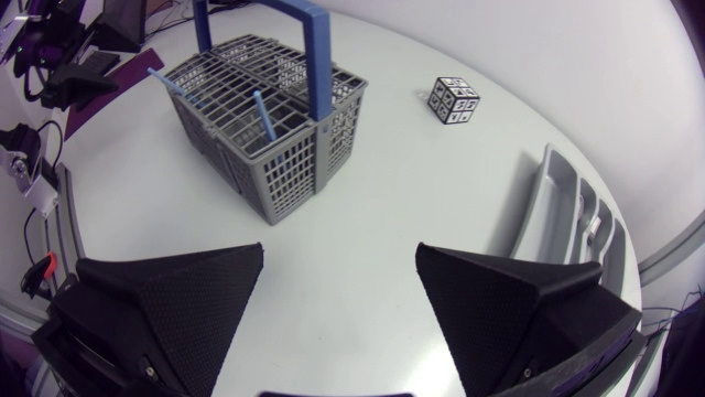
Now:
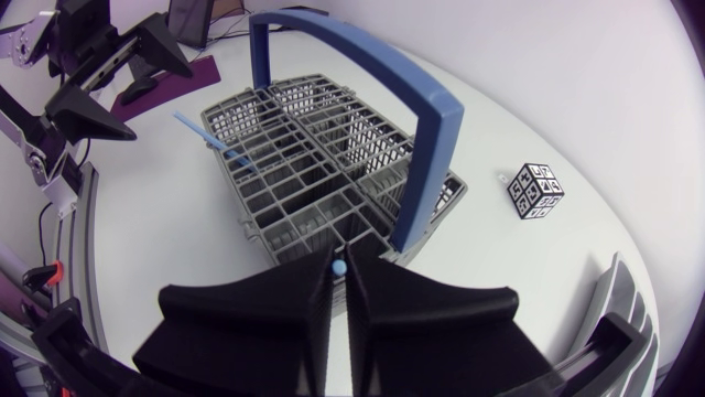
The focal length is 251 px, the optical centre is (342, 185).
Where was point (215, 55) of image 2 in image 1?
[154, 47]
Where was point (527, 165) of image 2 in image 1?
[439, 79]
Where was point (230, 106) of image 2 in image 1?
[183, 68]
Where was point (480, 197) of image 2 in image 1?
[402, 112]
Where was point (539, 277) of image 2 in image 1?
[470, 167]
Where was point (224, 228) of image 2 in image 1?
[189, 172]
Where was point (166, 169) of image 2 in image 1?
[132, 145]
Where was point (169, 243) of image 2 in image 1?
[145, 198]
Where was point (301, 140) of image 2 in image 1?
[240, 75]
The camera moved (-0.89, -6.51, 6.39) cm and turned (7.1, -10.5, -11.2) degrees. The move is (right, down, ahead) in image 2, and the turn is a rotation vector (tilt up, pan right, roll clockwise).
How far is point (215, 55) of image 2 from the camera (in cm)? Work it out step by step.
Same point in image 1: (154, 47)
Lens distortion: too large to triangulate
Depth by eye ≈ 64.2 cm
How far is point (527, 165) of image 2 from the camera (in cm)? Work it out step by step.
Same point in image 1: (439, 79)
Lens distortion: too large to triangulate
Depth by eye ≈ 29.2 cm
